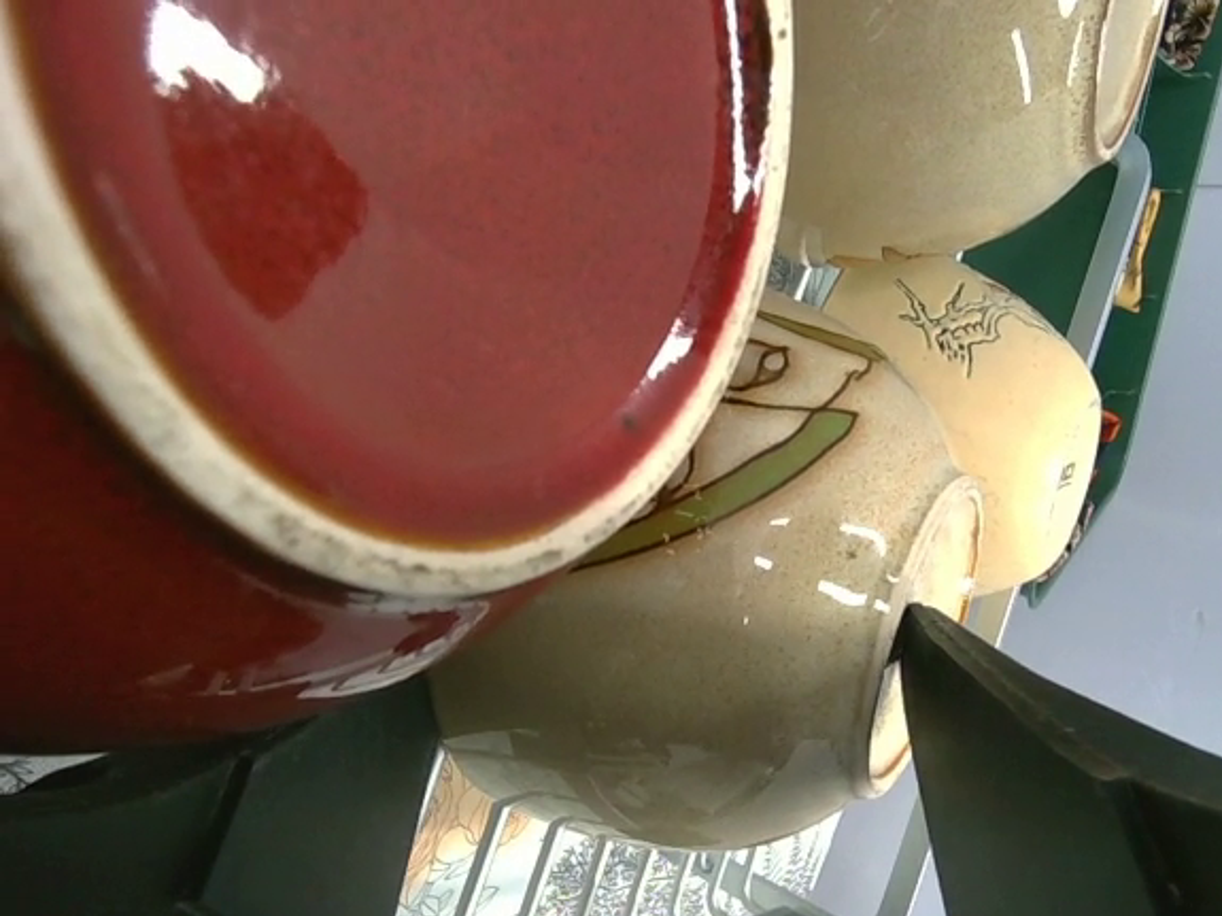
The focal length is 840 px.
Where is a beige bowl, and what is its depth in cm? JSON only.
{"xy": [696, 691], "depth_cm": 10.9}
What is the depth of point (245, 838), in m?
0.075
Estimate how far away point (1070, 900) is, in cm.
7.8
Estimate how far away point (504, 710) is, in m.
0.116
